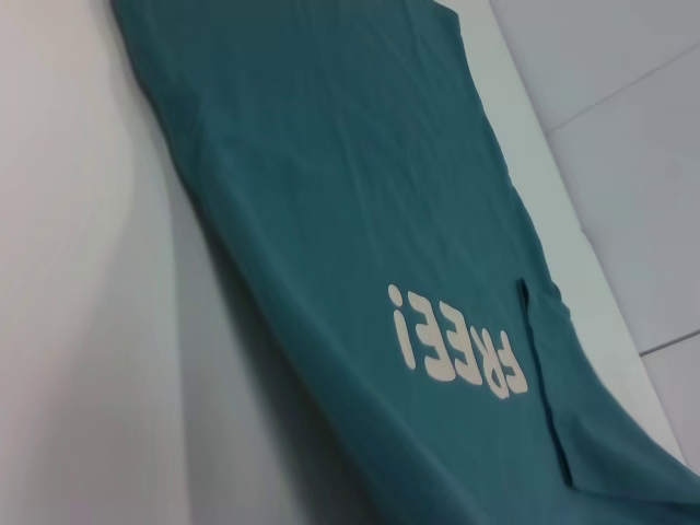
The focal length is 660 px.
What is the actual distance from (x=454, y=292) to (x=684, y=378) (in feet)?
1.905

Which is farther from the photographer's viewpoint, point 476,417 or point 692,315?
point 692,315

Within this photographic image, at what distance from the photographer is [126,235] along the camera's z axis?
9.14 inches

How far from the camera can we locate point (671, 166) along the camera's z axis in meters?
0.952

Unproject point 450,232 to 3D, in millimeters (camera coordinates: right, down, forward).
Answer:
(80, -26, 498)

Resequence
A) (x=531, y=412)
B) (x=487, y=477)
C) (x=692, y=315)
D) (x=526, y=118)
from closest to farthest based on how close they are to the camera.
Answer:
(x=487, y=477) → (x=531, y=412) → (x=692, y=315) → (x=526, y=118)

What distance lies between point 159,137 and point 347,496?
6.42 inches

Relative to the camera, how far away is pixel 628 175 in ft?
3.231

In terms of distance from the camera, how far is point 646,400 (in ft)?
2.716

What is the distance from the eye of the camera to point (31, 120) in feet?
0.721

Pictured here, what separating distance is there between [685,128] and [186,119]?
2.873ft

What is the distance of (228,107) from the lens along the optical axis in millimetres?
318

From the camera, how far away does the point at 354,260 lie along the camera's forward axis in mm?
354

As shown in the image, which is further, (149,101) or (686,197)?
(686,197)

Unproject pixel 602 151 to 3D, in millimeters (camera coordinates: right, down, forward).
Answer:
(393, -175, 1019)

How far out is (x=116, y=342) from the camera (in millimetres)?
208

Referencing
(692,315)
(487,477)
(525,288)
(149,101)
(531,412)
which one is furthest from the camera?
(692,315)

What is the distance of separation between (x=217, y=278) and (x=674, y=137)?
89.1 centimetres

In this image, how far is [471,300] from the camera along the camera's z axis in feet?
1.542

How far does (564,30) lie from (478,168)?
596mm

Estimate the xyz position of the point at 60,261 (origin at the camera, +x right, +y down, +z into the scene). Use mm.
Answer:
(-86, -2, 205)

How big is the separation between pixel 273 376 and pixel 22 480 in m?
0.109

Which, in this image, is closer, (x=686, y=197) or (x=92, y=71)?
(x=92, y=71)
